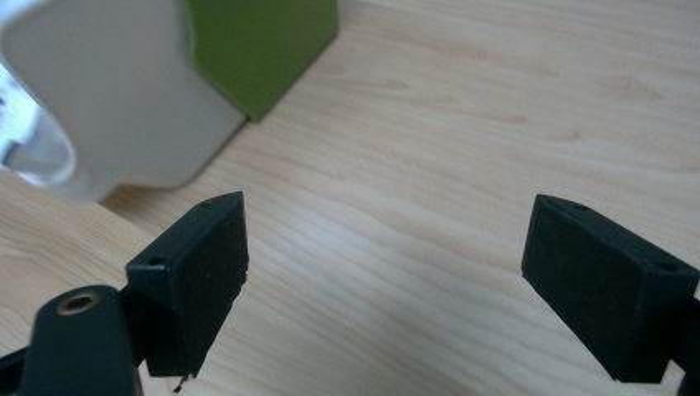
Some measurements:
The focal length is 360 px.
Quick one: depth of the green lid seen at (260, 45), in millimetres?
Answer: Roughly 214 millimetres.
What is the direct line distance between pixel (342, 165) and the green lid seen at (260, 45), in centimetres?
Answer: My estimate is 8.7 centimetres.
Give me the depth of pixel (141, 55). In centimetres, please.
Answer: Its depth is about 15.2 centimetres.
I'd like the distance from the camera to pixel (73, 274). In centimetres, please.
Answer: Approximately 18.2 centimetres.
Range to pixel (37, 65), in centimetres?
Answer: Pixel (37, 65) sits about 12.0 centimetres away.
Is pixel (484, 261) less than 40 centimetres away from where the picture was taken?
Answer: Yes
